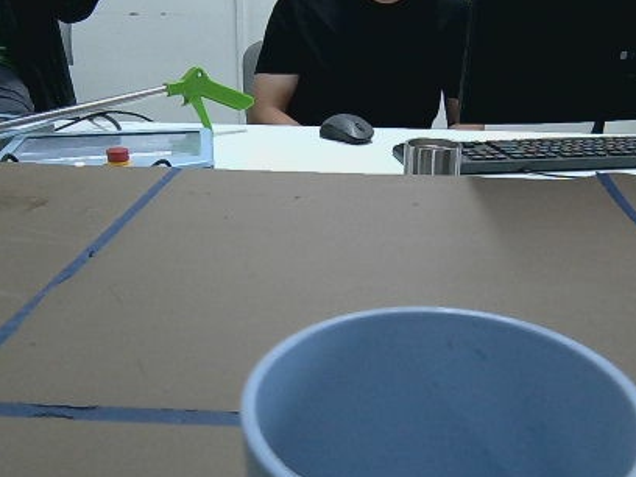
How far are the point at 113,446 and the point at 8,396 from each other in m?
0.07

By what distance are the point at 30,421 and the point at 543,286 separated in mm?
301

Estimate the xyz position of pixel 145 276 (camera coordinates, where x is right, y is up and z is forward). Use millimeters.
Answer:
(-109, -24, 460)

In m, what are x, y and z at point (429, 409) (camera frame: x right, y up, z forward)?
(0.028, -0.043, 0.179)

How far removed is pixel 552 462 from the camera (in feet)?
0.54

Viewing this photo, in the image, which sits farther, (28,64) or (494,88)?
(28,64)

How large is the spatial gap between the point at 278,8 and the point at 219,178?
3.305 feet

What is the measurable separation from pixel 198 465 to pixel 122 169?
1.509ft

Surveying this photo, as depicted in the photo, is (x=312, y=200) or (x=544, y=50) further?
(x=544, y=50)

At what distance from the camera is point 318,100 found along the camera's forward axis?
1.57m

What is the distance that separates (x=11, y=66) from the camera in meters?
1.65

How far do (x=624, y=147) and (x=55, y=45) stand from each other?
4.290ft

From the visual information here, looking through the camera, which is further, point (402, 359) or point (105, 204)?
point (105, 204)

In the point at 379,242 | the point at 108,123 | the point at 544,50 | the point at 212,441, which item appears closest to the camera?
the point at 212,441

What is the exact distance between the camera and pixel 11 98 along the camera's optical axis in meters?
1.56

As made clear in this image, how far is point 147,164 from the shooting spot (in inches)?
38.97

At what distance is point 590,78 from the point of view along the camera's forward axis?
74.6 centimetres

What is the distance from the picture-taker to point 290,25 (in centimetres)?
154.9

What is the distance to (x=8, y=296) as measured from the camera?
1.420 ft

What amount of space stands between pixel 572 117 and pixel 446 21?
0.86 metres

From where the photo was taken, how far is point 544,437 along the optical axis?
0.17 metres

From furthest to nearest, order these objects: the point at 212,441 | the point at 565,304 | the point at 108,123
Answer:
1. the point at 108,123
2. the point at 565,304
3. the point at 212,441

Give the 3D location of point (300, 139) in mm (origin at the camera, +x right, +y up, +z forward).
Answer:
(-31, 175, 1283)
